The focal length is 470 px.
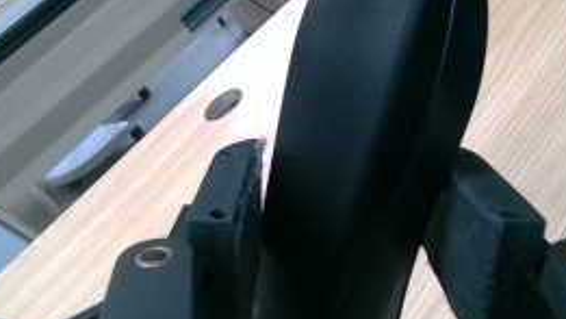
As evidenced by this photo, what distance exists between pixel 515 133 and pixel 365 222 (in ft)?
0.827

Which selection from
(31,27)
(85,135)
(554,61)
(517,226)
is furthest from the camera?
(85,135)

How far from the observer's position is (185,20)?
4.994 feet

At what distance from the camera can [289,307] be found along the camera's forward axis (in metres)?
0.087

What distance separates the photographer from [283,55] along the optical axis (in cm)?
52.6

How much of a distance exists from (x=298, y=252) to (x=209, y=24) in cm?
157.3

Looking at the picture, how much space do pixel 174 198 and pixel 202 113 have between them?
12.4 centimetres

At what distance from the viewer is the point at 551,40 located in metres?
0.328

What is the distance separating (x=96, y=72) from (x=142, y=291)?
4.930 ft

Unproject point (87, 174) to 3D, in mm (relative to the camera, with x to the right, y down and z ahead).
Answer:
(-797, 62, 1941)

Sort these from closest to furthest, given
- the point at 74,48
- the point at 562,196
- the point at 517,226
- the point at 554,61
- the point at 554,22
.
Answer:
the point at 517,226 → the point at 562,196 → the point at 554,61 → the point at 554,22 → the point at 74,48

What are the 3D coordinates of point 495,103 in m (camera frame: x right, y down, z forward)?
(0.145, -0.039, 0.317)

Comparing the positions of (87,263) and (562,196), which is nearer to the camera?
(562,196)

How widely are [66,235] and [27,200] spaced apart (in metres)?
1.301

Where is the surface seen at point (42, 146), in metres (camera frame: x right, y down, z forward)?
(-0.712, -0.039, 1.405)

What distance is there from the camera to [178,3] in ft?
4.889

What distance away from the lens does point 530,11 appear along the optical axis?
35.9cm

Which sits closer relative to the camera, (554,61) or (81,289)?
(554,61)

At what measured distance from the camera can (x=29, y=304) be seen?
45.5cm

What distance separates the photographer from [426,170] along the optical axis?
8.1cm

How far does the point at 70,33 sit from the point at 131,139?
2.278 feet

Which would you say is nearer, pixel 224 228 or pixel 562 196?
pixel 224 228

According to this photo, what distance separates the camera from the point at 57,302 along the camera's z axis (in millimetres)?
432
